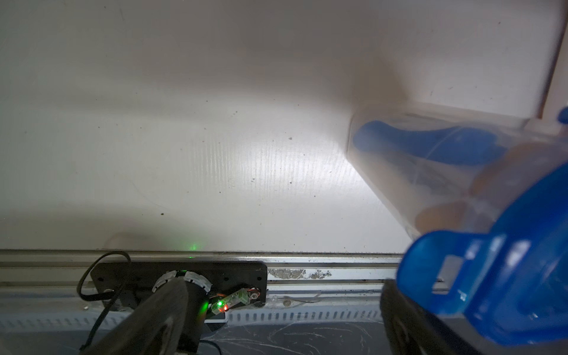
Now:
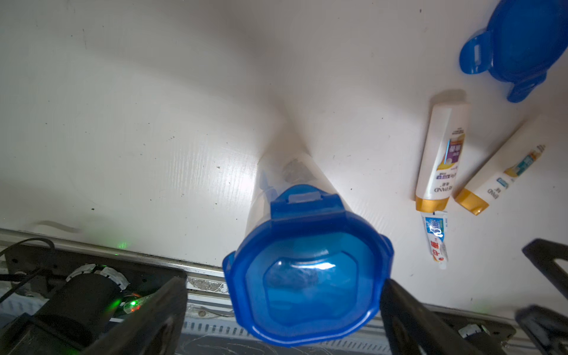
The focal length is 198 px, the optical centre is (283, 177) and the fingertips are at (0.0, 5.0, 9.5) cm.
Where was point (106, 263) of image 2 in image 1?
[185, 268]
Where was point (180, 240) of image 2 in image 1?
[256, 230]
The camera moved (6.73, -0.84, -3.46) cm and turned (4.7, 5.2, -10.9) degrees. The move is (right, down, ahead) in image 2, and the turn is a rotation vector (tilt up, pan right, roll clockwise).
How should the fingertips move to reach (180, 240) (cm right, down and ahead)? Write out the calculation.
In image 1: (256, 230)
Lens distortion: small
With the camera's turn undone = (256, 230) rotated by (-4.7, -5.2, 10.9) degrees = (225, 241)
Parallax in x = 225 − 180 = 45 px
Pixels from centre = 225 − 283 = -58 px
Depth = (focal length × move right − pixels from centre × move ahead) ÷ parallax = (198 × 6.73 − (-58) × (-3.46)) ÷ 45 = (1332.54 − 200.68) ÷ 45 = 1131.86 ÷ 45 = 25.2 cm
Right of the camera ≈ -13.1 cm
Down from the camera ≈ 7.5 cm
From the fingertips = (right, down, depth) − fingertips = (-13.1, 7.5, 25.2) − (0.0, 5.0, 9.5) = (-13.1, 2.5, 15.7) cm
If I closed now, would that point be between the fingertips? no
